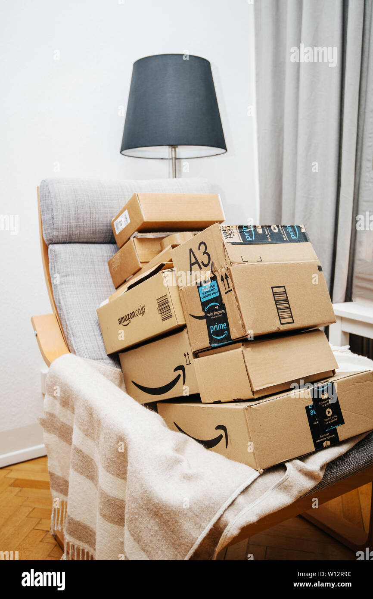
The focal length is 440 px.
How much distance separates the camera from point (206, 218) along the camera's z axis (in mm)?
1153

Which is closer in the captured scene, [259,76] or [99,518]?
[99,518]

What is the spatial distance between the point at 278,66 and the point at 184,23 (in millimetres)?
441

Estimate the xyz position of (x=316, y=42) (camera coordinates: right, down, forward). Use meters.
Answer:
(0.48, -0.94, 1.62)

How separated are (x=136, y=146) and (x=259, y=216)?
0.69 meters

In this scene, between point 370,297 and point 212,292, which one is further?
point 370,297

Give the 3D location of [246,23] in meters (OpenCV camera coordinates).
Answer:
(0.27, -1.25, 2.01)

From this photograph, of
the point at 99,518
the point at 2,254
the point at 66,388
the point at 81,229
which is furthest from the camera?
the point at 2,254

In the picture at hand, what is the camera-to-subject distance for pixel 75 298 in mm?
1186

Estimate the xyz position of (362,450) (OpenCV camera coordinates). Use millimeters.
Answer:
(330, 283, 830)

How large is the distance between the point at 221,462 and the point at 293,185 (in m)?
1.34

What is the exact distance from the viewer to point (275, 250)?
85cm

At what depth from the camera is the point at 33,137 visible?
159cm

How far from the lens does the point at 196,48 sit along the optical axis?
1913 millimetres

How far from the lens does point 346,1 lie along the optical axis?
155 cm

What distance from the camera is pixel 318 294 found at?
2.80 ft

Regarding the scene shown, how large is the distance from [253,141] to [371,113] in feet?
2.28

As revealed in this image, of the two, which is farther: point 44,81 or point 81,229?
point 44,81

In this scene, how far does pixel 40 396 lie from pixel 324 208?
1275mm

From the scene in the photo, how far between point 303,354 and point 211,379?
0.58 feet

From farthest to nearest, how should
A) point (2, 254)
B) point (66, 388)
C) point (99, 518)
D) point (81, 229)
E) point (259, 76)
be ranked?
point (259, 76)
point (2, 254)
point (81, 229)
point (66, 388)
point (99, 518)

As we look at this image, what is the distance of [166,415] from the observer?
955 millimetres

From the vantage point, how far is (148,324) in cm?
93
